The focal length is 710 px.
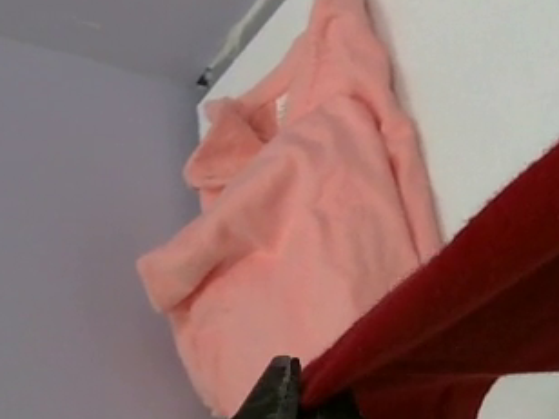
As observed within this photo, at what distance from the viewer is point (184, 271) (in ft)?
1.613

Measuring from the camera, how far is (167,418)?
0.544 m

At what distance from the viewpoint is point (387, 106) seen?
417 millimetres

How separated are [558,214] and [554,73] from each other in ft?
0.912

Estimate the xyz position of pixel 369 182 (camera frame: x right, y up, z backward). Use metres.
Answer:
(0.051, 0.015, -0.399)

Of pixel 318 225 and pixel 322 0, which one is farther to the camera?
pixel 322 0

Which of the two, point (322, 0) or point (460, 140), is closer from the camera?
point (460, 140)

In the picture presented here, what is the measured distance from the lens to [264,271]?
18.21 inches

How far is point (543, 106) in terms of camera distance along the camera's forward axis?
1.107ft

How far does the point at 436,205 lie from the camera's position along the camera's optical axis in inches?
15.28

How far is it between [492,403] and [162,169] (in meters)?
0.397

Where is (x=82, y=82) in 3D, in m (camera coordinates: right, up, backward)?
(-0.169, 0.108, -0.647)

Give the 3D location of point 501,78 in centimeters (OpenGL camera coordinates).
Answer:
(11.4, 6.6, -36.3)

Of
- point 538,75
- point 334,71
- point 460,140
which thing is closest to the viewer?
point 538,75

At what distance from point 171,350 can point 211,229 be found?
0.486ft

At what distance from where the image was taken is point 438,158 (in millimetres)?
393

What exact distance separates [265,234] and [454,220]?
0.436ft

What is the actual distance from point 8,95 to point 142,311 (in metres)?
0.205

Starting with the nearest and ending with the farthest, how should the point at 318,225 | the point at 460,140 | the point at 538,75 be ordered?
the point at 538,75
the point at 460,140
the point at 318,225

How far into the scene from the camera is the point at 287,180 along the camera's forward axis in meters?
0.439

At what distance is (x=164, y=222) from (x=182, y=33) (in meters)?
0.165

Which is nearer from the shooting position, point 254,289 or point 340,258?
point 340,258

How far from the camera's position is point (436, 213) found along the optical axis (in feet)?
1.270
